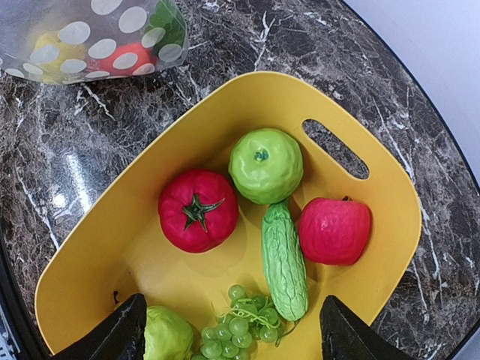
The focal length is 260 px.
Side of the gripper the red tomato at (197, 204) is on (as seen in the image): left
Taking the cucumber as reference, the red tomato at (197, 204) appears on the left side in the photo.
